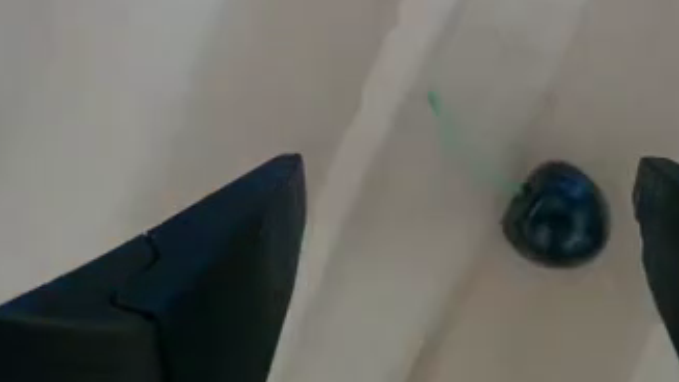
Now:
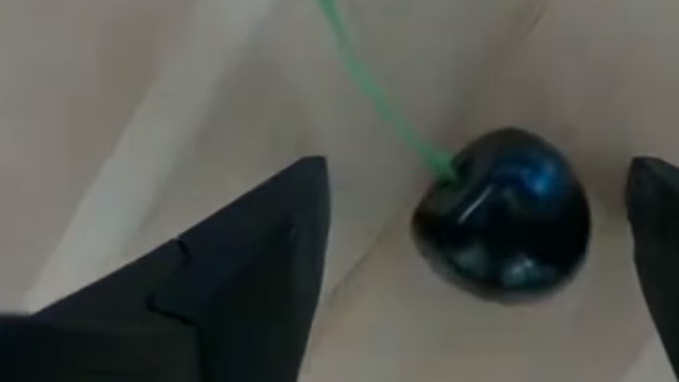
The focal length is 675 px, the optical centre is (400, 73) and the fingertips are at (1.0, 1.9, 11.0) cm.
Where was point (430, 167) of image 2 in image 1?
[507, 191]
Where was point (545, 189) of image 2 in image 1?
[579, 194]
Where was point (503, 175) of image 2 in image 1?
[553, 188]
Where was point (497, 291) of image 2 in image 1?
[555, 260]
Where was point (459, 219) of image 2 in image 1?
[530, 217]
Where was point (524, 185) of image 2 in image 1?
[566, 193]
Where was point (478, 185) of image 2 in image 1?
[538, 195]
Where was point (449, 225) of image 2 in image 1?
[524, 222]
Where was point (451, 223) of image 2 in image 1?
[525, 220]
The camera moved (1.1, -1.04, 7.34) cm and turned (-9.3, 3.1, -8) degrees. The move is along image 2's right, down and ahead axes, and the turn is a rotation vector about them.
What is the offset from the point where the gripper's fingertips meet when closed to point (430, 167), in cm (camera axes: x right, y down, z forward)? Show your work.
In image 1: (507, 191)
Lens distortion: small
With the camera's turn undone = (507, 191) rotated by (9.3, -3.1, 8) degrees = (459, 91)
Shift in y = 91 − 167 = -76 px
Pixels from centre = 91 − 73 = 18 px
Depth = (focal length × move down − pixels from centre × move ahead) ÷ shift = (675 × (-1.04) − 18 × 7.34) ÷ (-76) = (-702 − 132.12) ÷ (-76) = -834.12 ÷ (-76) = 11.0 cm
Right of the camera = (x − centre x) × depth ÷ focal length = (430 − 400) × 11.0 ÷ 675 = 0.5 cm
Down from the camera = (y − centre y) × depth ÷ focal length = (167 − 73) × 11.0 ÷ 675 = 1.5 cm
From the fingertips = (right, down, depth) − fingertips = (0.5, 1.5, 11.0) − (1.0, 1.9, 11.0) = (-0.5, -0.4, 0.0) cm
Between the fingers? yes
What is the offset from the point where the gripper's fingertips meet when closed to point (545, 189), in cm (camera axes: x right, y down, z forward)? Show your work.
In image 1: (579, 194)
Lens distortion: small
With the camera's turn undone = (579, 194) rotated by (9.3, -3.1, 8) degrees = (527, 103)
Shift in y = 103 − 189 = -86 px
Pixels from centre = 103 − 73 = 30 px
Depth = (focal length × move down − pixels from centre × move ahead) ÷ shift = (675 × (-1.04) − 30 × 7.34) ÷ (-86) = (-702 − 220.2) ÷ (-86) = -922.2 ÷ (-86) = 10.7 cm
Right of the camera = (x − centre x) × depth ÷ focal length = (545 − 400) × 10.7 ÷ 675 = 2.3 cm
Down from the camera = (y − centre y) × depth ÷ focal length = (189 − 73) × 10.7 ÷ 675 = 1.8 cm
From the fingertips = (right, down, depth) − fingertips = (2.3, 1.8, 10.7) − (1.0, 1.9, 11.0) = (1.3, -0.1, -0.3) cm
Between the fingers? yes
